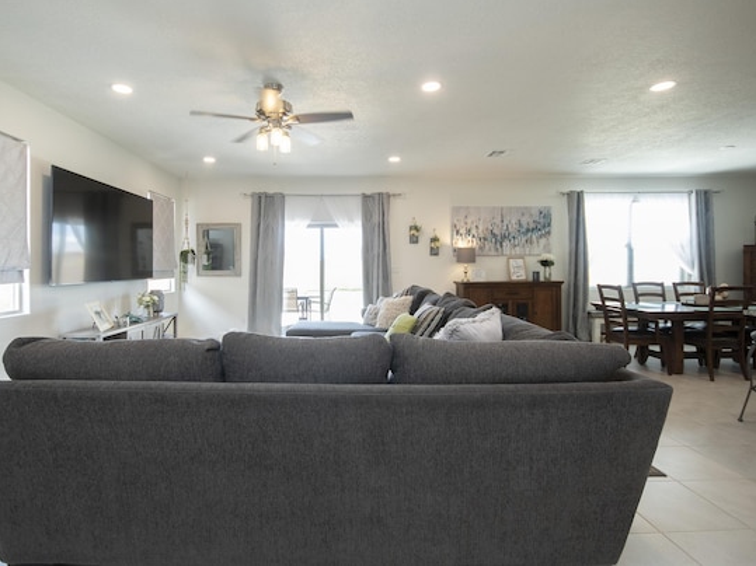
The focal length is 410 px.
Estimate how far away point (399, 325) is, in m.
3.481
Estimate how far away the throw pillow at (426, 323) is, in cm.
333.6
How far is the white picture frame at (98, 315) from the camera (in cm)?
389.5
